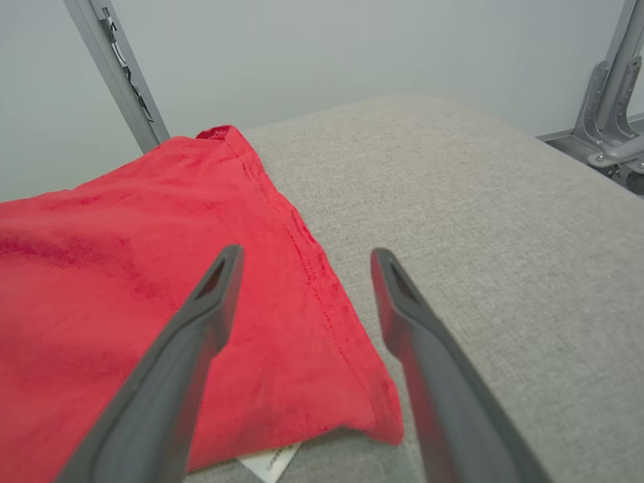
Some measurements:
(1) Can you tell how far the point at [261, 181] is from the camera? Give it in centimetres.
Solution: around 26.4 cm
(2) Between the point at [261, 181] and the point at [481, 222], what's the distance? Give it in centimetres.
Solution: around 16.3 cm
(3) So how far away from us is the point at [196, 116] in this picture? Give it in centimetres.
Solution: around 62.5 cm
